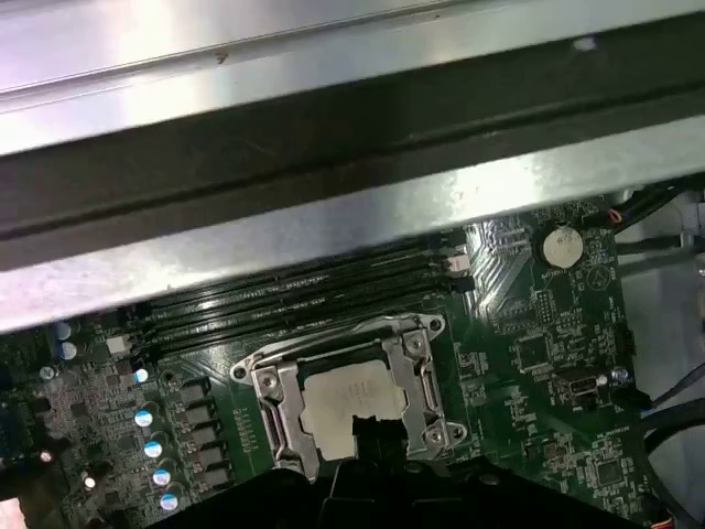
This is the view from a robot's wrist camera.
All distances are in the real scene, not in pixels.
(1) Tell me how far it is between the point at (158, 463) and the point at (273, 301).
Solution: Approximately 96 millimeters.
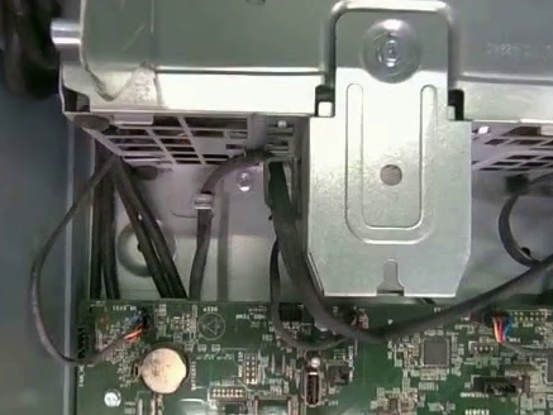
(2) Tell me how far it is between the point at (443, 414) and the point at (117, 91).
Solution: Approximately 194 millimeters.
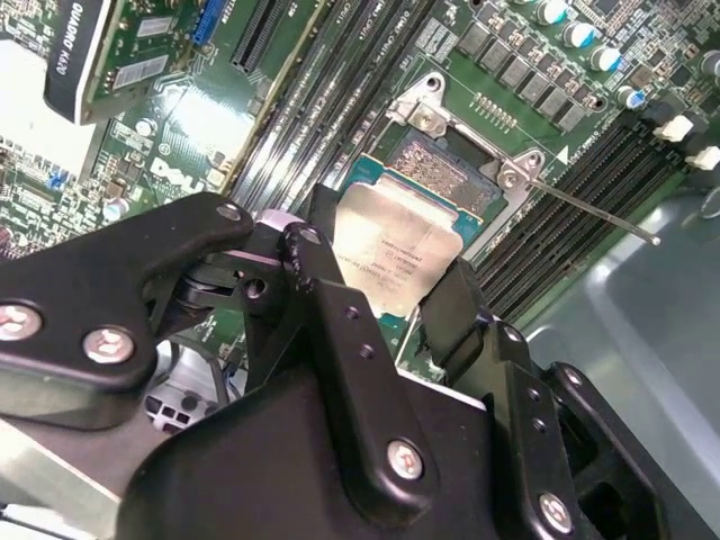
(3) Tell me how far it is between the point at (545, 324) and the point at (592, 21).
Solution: Approximately 141 millimeters.
